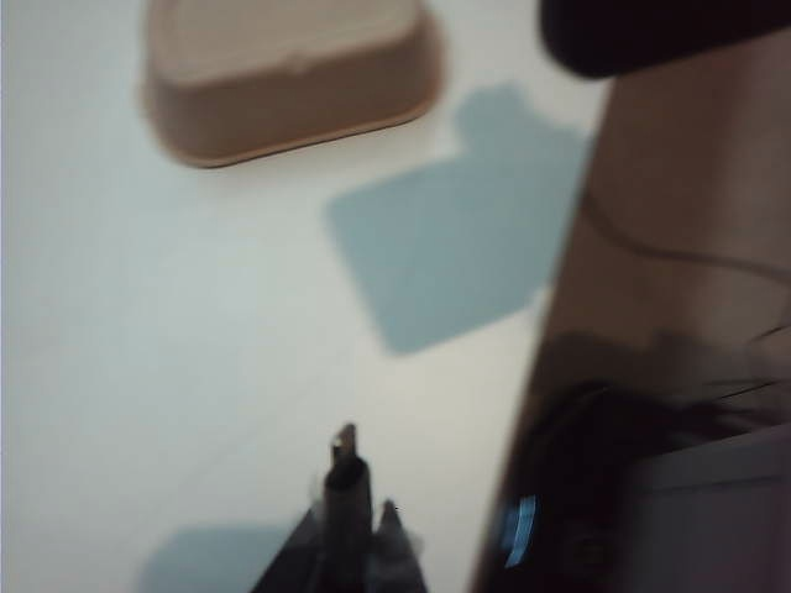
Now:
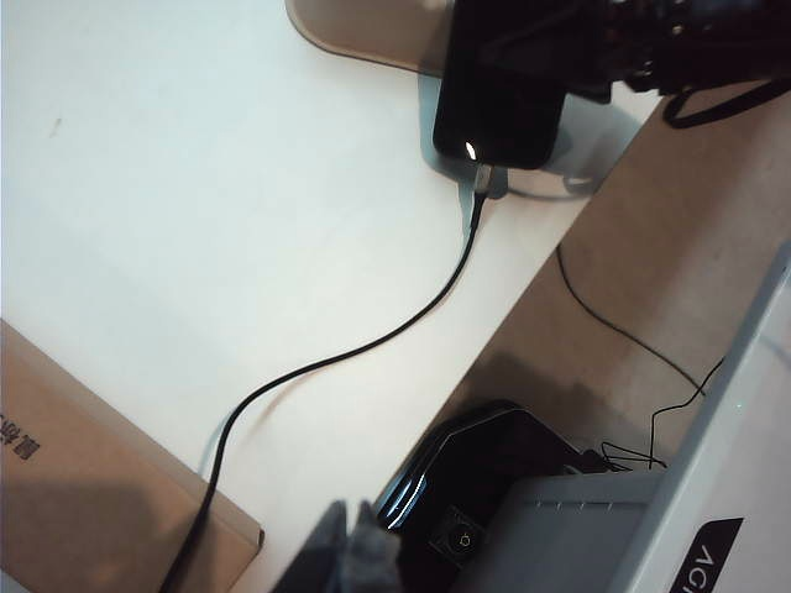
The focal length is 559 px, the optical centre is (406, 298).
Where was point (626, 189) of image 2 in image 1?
[628, 110]
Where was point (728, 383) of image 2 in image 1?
out of view
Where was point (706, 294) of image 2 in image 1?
[758, 184]
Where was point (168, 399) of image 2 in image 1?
out of view
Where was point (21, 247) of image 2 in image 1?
out of view
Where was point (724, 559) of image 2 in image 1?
out of view
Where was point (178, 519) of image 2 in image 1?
out of view
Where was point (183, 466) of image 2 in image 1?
out of view
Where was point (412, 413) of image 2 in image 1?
[451, 550]
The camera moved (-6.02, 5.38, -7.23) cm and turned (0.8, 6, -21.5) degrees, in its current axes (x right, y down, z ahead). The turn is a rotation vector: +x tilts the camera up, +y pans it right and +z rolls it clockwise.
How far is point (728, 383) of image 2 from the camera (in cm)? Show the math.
Match in image 1: out of view, so can't triangulate
Depth by eye ≈ 43.5 cm
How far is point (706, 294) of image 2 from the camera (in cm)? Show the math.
Match in image 1: (758, 184)
Lens distortion: small
Without the rotation = (758, 184) rotated by (-0.8, -6, 21.5) degrees = (696, 317)
Parallax in y = 317 − 294 = 23 px
Pixels from centre = 317 − 298 = 19 px
Depth = (focal length × move down − pixels from centre × move ahead) / parallax = (559 × 5.38 − 19 × (-7.23)) / 23 = (3007.42 − (-137.37)) / 23 = 3144.79 / 23 = 136.7 cm
